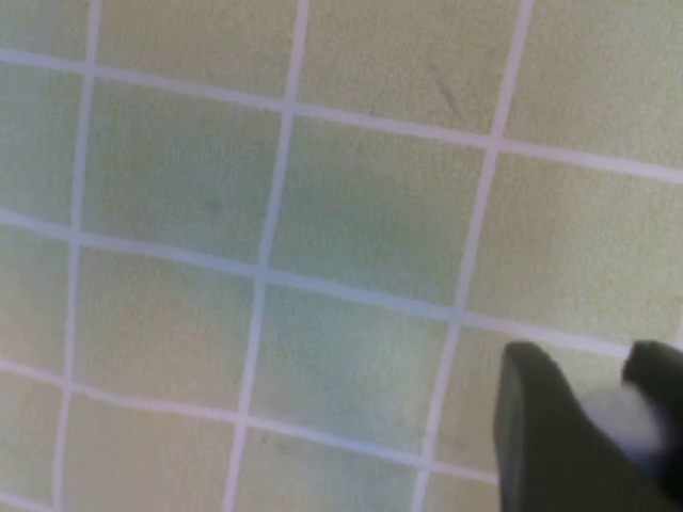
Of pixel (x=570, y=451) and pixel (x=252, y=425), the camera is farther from pixel (x=252, y=425).
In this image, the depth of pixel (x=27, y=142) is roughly 6 in.
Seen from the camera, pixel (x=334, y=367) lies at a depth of 6 in.
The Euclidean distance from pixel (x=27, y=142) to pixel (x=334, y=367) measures 4 in.
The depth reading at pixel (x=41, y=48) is 6 in.
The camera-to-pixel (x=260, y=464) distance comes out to 7 in.
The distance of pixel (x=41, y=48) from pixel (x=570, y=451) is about 6 in.
